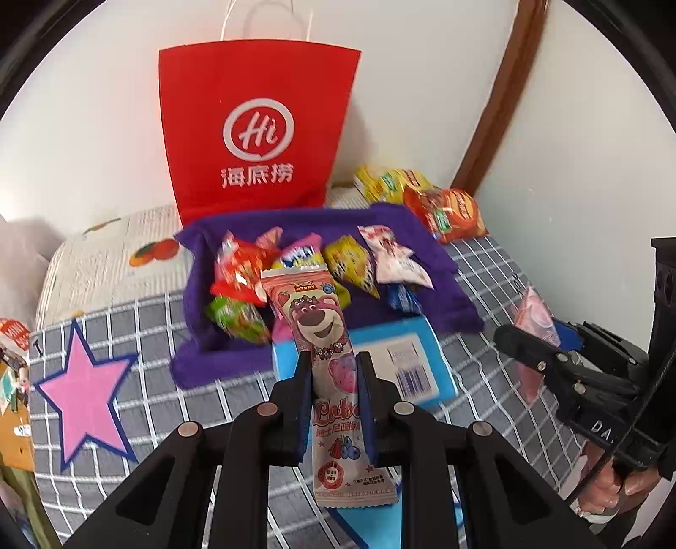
more remote of the point at [115, 279] and the point at [395, 102]:
point at [395, 102]
camera depth of the point at [464, 413] (centimeters):
25.4
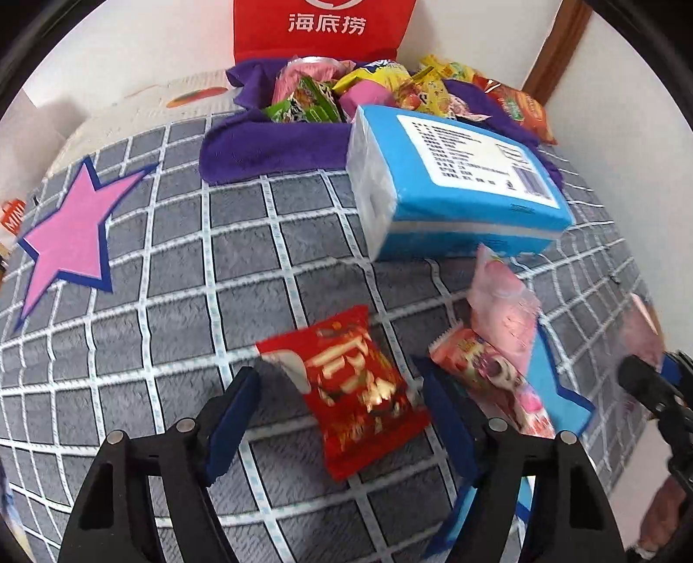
more remote of the point at [382, 113] and the point at [520, 251]:
point at [520, 251]
camera depth of the point at [519, 104] (centimeters):
30.8
